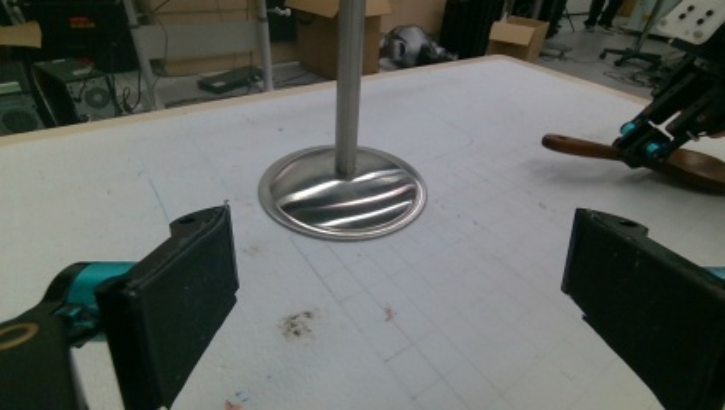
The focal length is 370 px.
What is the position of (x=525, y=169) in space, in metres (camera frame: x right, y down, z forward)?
(0.170, -0.037, 0.387)

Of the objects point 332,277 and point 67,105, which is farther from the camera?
point 67,105

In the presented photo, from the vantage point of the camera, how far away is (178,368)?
0.066 m

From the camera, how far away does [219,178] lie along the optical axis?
0.342 m

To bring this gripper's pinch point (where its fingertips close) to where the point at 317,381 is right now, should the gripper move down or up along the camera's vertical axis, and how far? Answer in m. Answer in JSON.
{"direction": "down", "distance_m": 0.086}

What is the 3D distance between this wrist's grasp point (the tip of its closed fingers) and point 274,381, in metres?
0.130

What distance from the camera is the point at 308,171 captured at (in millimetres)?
346

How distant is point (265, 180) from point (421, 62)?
2.470 metres

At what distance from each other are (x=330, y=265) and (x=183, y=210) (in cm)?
13.5

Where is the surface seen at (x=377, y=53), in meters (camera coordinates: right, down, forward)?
(0.092, -0.986, 2.412)

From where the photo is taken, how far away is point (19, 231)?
272 millimetres

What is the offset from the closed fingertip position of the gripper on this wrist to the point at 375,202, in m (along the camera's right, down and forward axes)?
(0.001, -0.010, 0.203)

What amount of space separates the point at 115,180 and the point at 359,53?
0.245 meters

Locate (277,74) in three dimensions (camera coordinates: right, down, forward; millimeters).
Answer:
(-573, -881, 2495)

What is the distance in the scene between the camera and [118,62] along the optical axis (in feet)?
7.344

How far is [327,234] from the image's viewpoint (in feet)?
0.933

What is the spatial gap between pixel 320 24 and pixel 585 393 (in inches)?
98.04

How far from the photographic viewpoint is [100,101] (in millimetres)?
1427

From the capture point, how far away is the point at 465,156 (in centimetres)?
40.2

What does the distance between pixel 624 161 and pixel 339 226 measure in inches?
11.86

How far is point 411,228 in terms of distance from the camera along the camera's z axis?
30.0cm

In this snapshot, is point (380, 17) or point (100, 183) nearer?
point (100, 183)

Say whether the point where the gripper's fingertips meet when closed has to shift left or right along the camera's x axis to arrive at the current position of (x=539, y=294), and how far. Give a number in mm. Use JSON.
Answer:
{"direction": "right", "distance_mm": 110}

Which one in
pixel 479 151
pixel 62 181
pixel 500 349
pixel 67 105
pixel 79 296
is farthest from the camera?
pixel 67 105

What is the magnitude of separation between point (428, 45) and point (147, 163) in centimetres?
253.2

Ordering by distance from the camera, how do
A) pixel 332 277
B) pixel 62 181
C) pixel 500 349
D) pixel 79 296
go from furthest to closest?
pixel 62 181, pixel 332 277, pixel 500 349, pixel 79 296

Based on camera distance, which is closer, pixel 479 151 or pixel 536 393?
pixel 536 393
